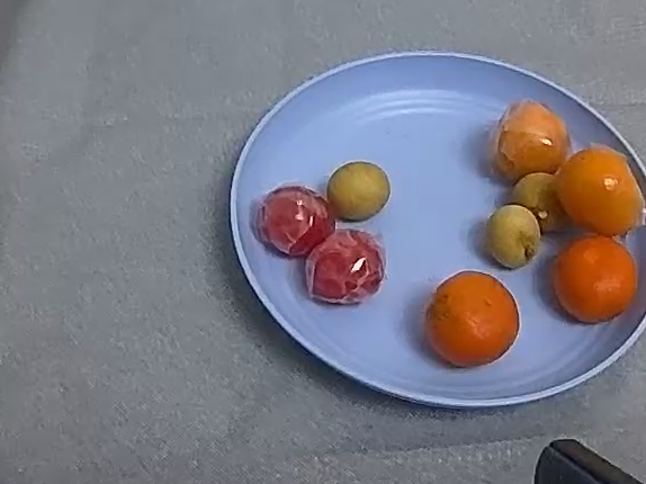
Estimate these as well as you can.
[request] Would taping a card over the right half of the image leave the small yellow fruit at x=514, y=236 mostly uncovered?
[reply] No.
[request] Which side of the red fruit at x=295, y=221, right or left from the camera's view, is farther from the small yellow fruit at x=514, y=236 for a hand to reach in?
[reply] Left.
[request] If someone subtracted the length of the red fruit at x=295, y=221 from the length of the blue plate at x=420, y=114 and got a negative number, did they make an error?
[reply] Yes.
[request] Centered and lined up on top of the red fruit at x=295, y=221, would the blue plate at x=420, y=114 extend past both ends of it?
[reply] Yes.
